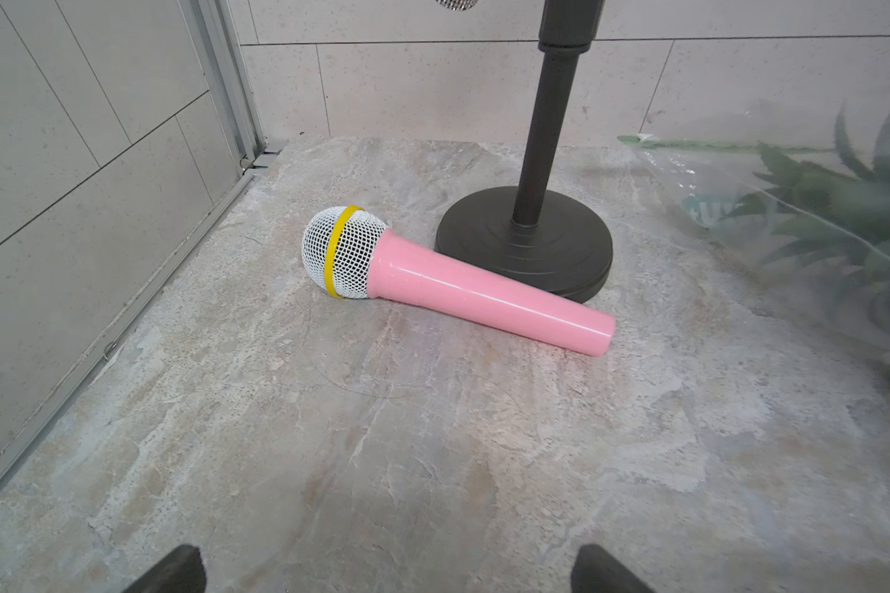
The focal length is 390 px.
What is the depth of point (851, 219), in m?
0.182
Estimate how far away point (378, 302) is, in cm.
23.7
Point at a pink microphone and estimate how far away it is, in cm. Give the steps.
Location: (365, 264)
Opposite edges: (304, 234), (582, 353)
Apparent size = √((582 - 304)² + (353 - 234)²) = 302 px
True size ≈ 16.4 cm
Distance from the camera = focal length × true size / apparent size = 390 × 16.4 / 302 = 21.2 cm
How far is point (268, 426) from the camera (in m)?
0.189
